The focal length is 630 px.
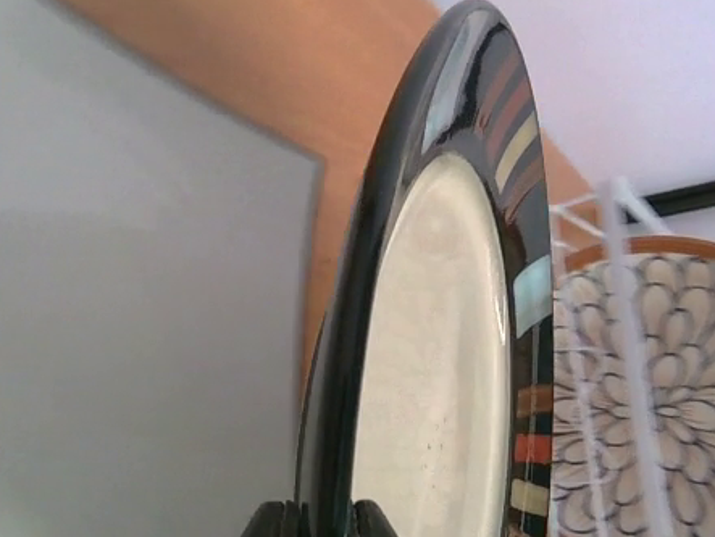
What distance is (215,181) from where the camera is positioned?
253mm

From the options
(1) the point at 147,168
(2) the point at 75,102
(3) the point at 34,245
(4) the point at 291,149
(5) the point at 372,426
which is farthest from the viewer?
(4) the point at 291,149

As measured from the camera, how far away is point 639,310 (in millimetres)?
396

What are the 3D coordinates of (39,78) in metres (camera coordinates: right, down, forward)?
(-0.098, -0.059, 0.190)

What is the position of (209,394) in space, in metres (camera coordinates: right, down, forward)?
(-0.055, 0.046, 0.227)

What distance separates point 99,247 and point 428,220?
0.349ft

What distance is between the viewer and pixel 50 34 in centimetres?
19.8

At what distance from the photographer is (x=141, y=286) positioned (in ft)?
0.684

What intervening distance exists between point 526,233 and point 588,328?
20.8 cm

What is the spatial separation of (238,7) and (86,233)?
0.152 m

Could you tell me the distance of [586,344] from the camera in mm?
413

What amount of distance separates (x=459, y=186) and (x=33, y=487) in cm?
14.3

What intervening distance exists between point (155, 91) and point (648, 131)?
0.699 metres

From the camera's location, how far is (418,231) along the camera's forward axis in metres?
0.161

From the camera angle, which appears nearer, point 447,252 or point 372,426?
point 372,426

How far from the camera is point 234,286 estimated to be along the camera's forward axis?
251mm

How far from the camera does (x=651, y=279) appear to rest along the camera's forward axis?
0.387 meters

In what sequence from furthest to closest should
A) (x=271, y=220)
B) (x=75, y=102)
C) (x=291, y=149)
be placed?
(x=291, y=149) → (x=271, y=220) → (x=75, y=102)

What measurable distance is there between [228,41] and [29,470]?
201 millimetres

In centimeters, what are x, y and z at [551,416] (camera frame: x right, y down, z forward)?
(7.9, 6.1, 26.2)

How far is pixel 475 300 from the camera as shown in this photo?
20.4cm

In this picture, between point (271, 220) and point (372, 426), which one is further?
point (271, 220)

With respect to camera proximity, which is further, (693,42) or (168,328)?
(693,42)
